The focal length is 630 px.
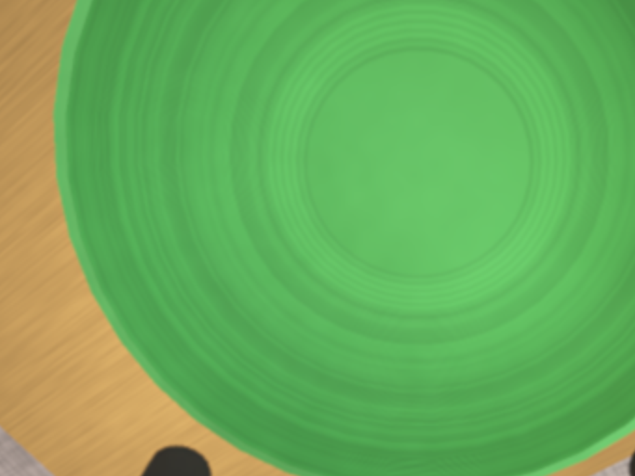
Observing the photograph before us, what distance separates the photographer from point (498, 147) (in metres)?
0.201

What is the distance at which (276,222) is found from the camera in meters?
0.218

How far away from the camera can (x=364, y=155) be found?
209 mm

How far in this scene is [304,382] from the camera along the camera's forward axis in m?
0.208

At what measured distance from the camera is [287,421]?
198 millimetres

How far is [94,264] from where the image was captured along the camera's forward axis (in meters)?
0.177

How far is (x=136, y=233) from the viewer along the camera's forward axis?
7.53 inches

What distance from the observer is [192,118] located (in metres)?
0.198
